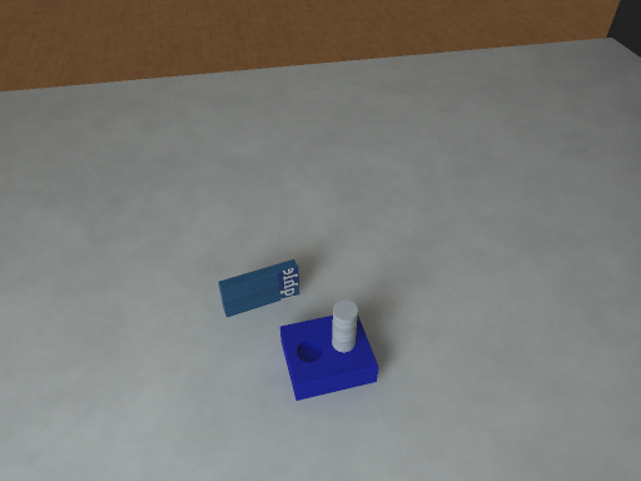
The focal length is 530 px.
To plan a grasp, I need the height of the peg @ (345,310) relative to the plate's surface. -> 4 centimeters
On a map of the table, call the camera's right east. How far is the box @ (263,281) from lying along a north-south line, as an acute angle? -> 67°
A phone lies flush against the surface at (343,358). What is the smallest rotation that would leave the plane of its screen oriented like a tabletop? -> 1°
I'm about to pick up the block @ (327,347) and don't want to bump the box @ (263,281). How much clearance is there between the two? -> 4 centimeters
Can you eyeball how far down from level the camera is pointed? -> 44°
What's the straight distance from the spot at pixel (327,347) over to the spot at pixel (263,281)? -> 8 centimeters
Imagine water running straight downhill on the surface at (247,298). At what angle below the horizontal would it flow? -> 90°
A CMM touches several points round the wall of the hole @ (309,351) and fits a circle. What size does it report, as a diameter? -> 2 centimeters
